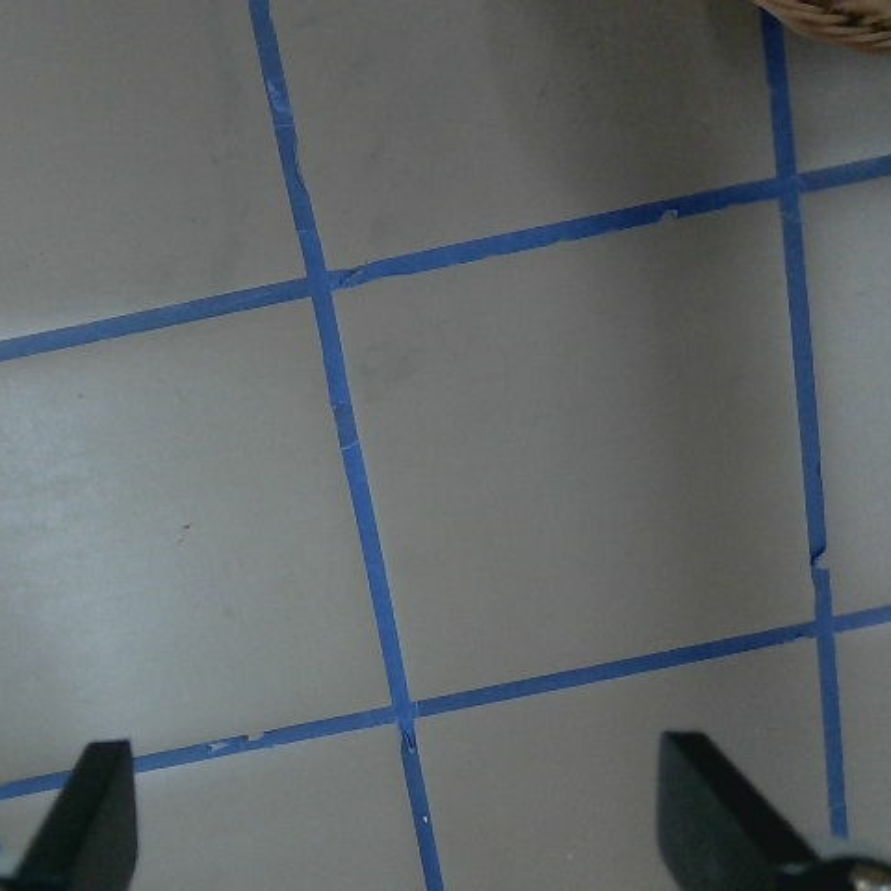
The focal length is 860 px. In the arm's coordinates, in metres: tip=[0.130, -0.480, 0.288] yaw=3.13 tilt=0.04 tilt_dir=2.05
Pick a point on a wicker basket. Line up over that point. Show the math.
Wicker basket: pixel (865, 32)
Spot straight below the gripper: (341, 476)
Offset right in the image ≈ 0.207 m
Offset up in the image ≈ 0.188 m
Image right, in the arm's axes = (cos(yaw), sin(yaw)) = (cos(3.13), sin(3.13)) = (-1.000, 0.012)
Image up, in the arm's axes = (-sin(yaw), cos(yaw)) = (-0.012, -1.000)
Move = offset right · image right + offset up · image up = 0.207 · (-1.000, 0.012) + 0.188 · (-0.012, -1.000) = (-0.209, -0.186) m
Target = tip + move = (0.130, -0.480) + (-0.209, -0.186) = (-0.079, -0.666) m
Distance to move = √((-0.209)² + (-0.186)²) = 0.280 m
Lined up already (within 0.02 m)? 0.280 ≥ 0.02, so no
